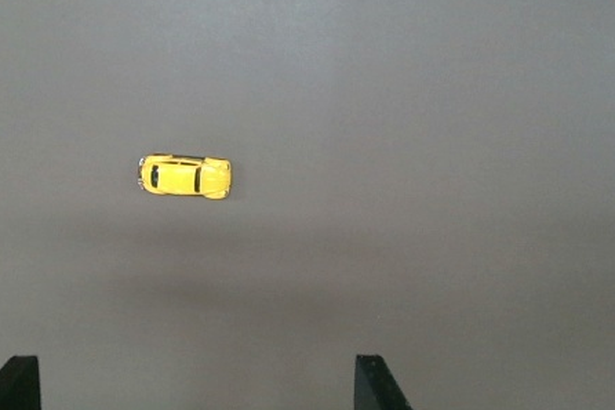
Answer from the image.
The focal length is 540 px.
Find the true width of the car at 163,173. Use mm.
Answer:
45
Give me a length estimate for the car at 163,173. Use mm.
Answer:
110
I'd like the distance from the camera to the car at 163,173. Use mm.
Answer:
615
